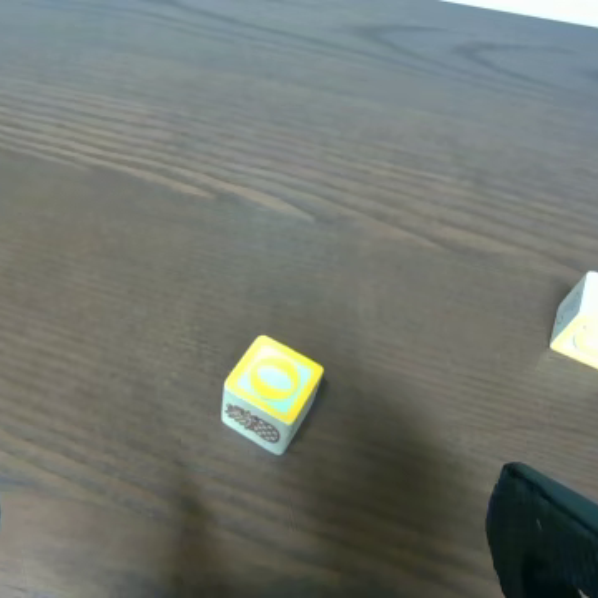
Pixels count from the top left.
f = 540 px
Measured at the fingertips, my distance to the block at pixel (273, 381) is 11.2 cm.
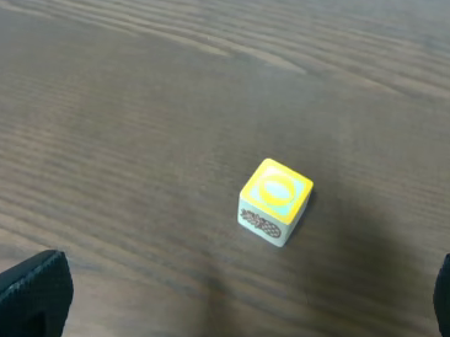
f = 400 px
Measured at the fingertips, my distance to the block at pixel (276, 192) is 11.2 cm.
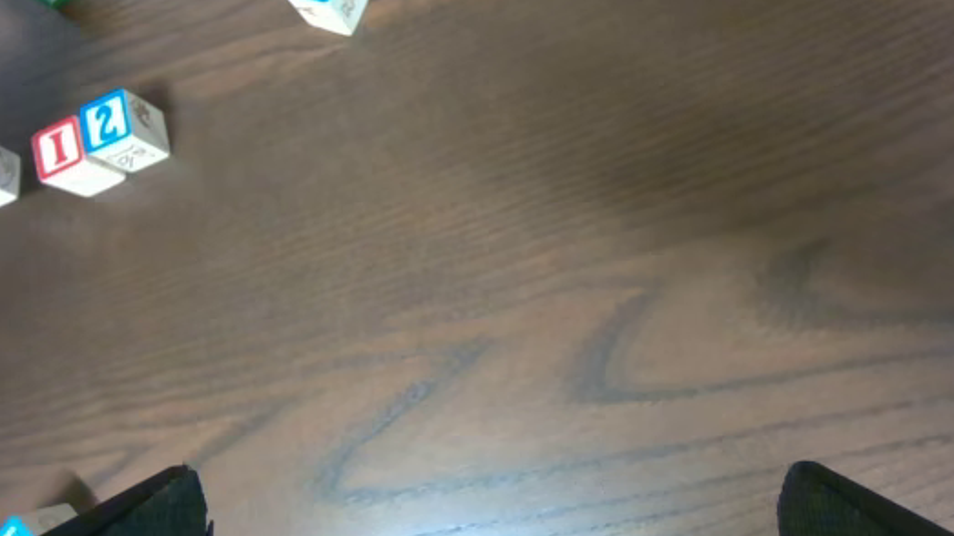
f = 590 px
Measured at the fingertips, my distance to the cube at pixel (73, 172) is 33.1 cm.
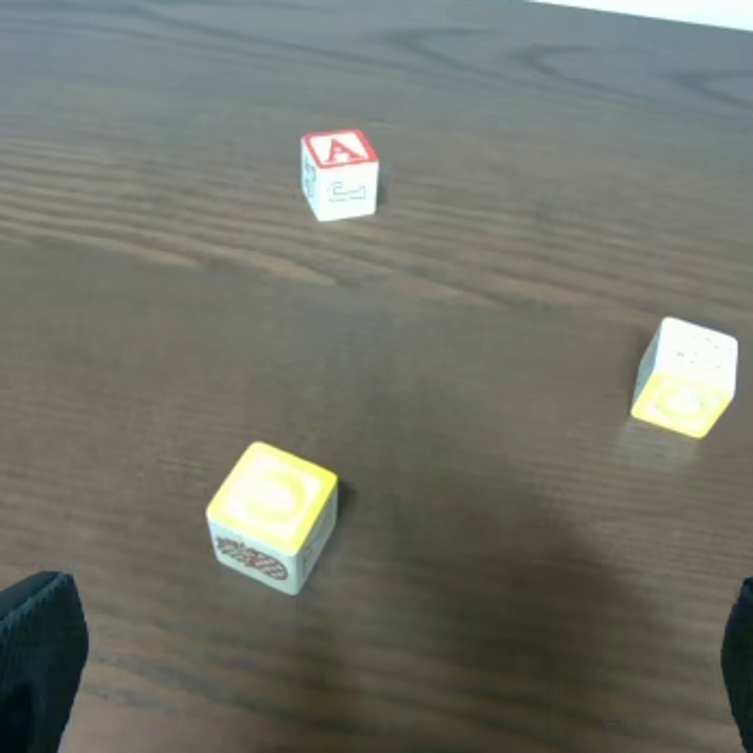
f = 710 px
Measured at the fingertips, my distance to the yellow block at pixel (275, 492) is 11.9 cm.
